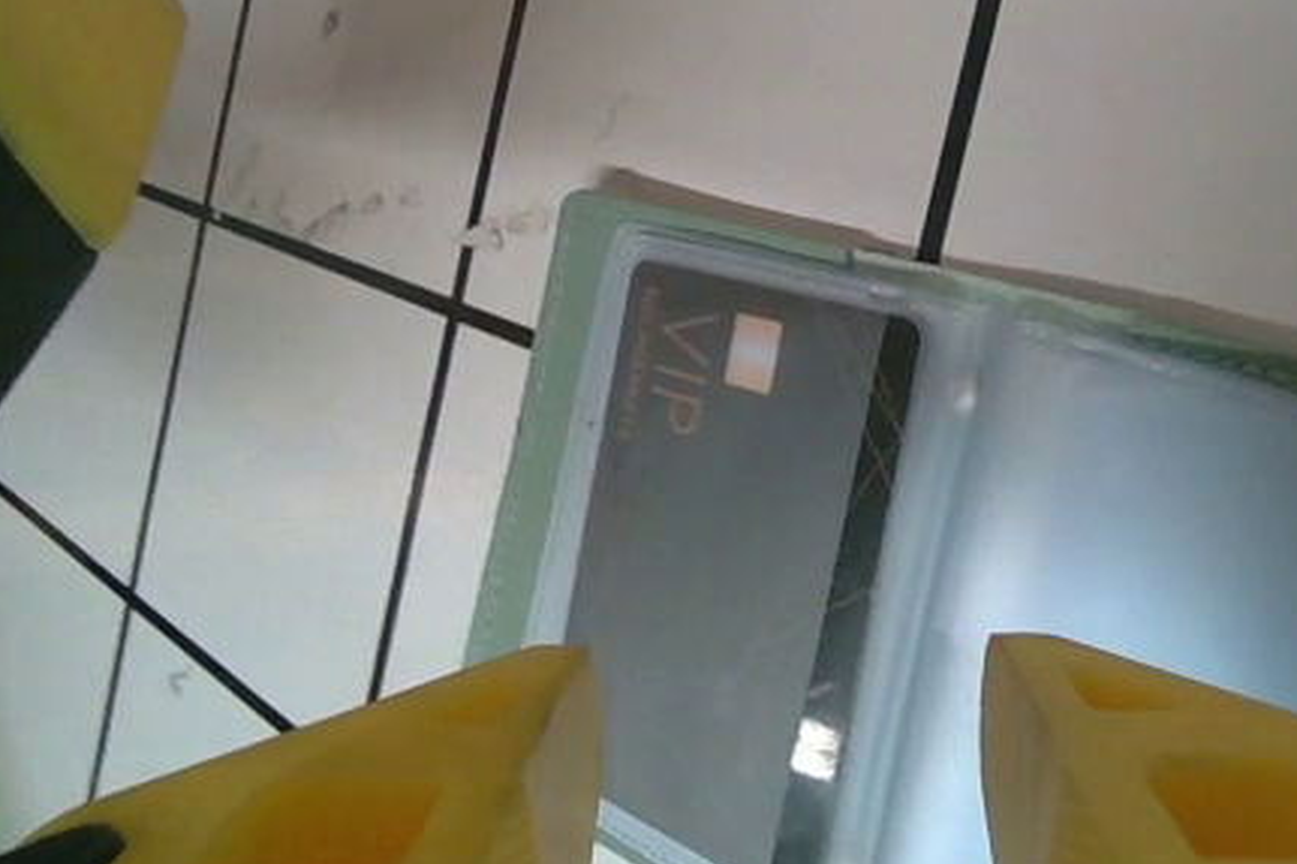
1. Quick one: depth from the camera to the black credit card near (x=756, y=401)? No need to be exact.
18 centimeters.
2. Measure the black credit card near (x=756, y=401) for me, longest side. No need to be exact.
9 centimeters.
